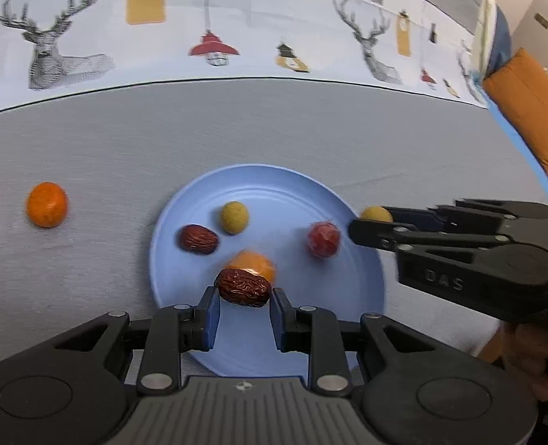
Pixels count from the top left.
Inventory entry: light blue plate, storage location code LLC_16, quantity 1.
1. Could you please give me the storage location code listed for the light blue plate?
LLC_16
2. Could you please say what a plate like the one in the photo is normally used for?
A plate is normally used for holding or serving food.
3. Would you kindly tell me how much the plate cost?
I'm sorry, but the photo can't show what the plate cost.
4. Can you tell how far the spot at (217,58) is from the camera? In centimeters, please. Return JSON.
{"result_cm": 39.7}
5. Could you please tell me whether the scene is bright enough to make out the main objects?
Yes, the scene is lit well enough to see the main objects clearly.
